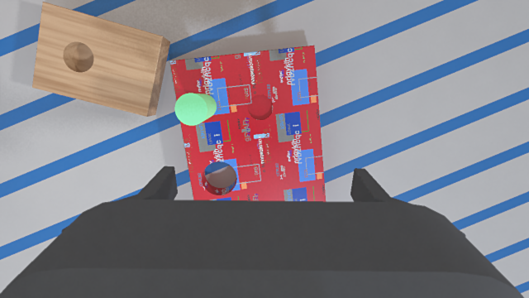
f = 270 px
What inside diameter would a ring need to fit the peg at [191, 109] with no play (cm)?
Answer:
1.8
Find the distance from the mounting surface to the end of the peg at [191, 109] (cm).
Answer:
5.3
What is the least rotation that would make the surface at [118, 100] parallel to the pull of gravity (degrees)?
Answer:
90
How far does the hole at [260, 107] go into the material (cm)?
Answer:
0.4
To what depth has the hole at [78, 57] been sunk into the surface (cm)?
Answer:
1.2
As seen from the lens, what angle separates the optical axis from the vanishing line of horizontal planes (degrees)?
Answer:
78
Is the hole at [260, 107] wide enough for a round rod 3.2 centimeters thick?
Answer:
No.
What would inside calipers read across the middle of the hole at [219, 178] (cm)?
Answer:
2.8
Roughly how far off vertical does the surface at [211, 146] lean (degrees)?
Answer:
90
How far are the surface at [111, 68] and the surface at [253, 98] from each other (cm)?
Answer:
10.3
